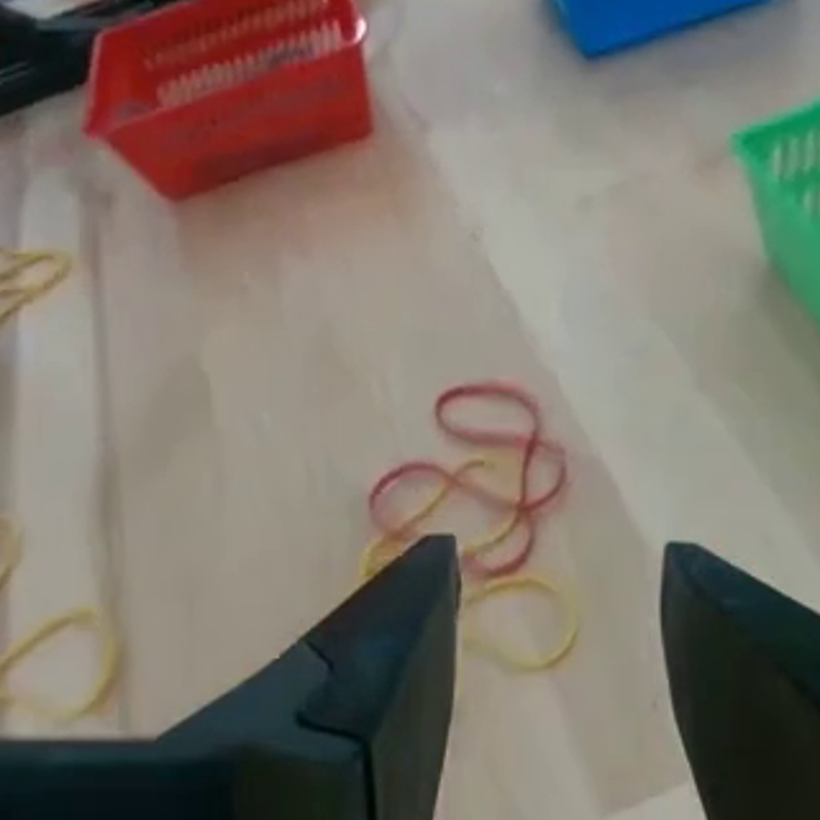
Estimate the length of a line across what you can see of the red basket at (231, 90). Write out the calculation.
Physical size ≈ 15.2 cm
Opposite edges: (86, 130), (363, 38)
Size in the image = √((363 - 86)² + (130 - 38)²) = 292 px
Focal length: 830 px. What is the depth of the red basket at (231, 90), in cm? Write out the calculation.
Depth = focal length · physical size / size in the image = 830 · 15.2 / 292 = 43.2 cm
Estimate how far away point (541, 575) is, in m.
0.284
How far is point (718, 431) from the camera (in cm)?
30.1
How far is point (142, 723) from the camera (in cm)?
28.4
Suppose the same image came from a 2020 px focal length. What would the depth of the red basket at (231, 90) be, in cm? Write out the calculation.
Depth = focal length · physical size / size in the image = 2020 · 15.2 / 292 = 105.2 cm
